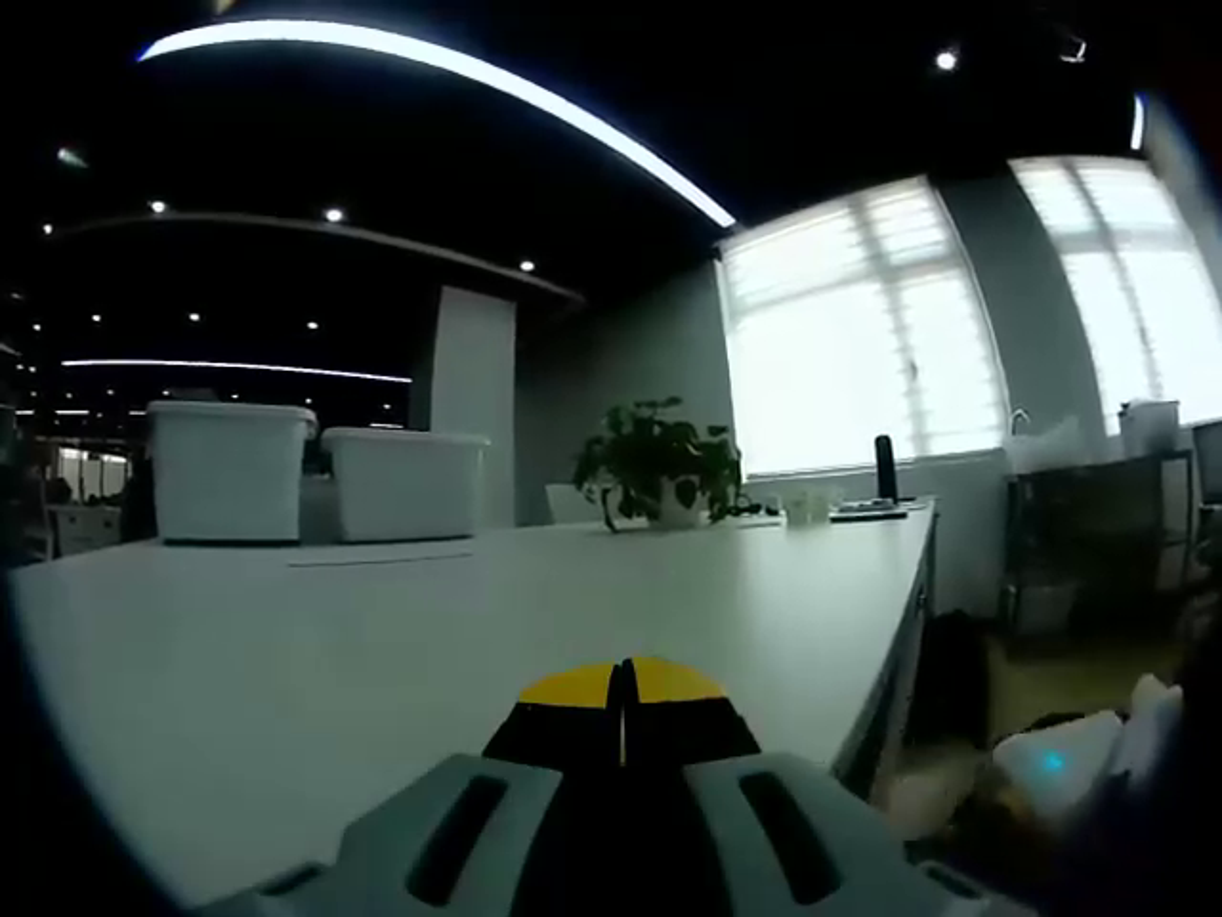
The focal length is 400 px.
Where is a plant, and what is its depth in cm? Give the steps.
Position in the image: (646, 449)
Edges: (576, 470), (739, 454)
Size in the image = √((739 − 576)² + (470 − 454)²) = 164 px
Real size ≈ 39.6 cm
Depth = focal length × real size / size in the image = 400 × 39.6 / 164 = 96.6 cm
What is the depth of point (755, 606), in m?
0.249
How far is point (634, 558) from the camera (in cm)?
52.0
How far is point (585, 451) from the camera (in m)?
1.003
